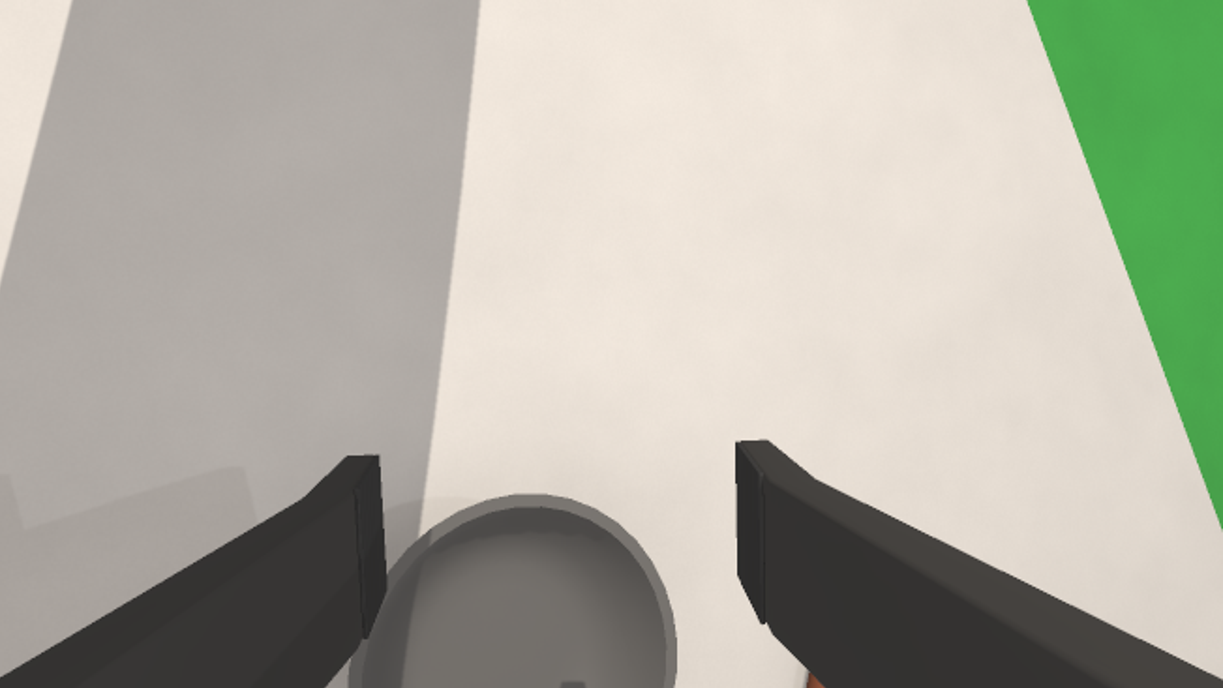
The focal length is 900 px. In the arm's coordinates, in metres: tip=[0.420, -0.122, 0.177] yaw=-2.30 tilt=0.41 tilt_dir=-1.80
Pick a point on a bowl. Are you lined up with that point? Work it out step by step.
Bowl: at (516, 653)
Going straight down, the gripper lands at: (440, 467)
Error right in the picture ≈ 0.017 m
Error up in the picture ≈ -0.046 m
Picture right, in the arm's axes = (cos(yaw), sin(yaw)) = (cos(-2.30), sin(-2.30)) = (-0.666, -0.746)
Picture up, in the arm's axes = (-sin(yaw), cos(yaw)) = (0.746, -0.666)
Move = error right * picture right + error up * picture up = 0.017 * (-0.666, -0.746) + (-0.046) * (0.746, -0.666) = (-0.046, 0.018) m
New position = tip + move = (0.420, -0.122) + (-0.046, 0.018) = (0.374, -0.104) m
Distance to move = sqrt((-0.046)^2 + 0.018^2) = 0.049 m
Lined up (within 0.02 m)? 0.049 >= 0.02, so no
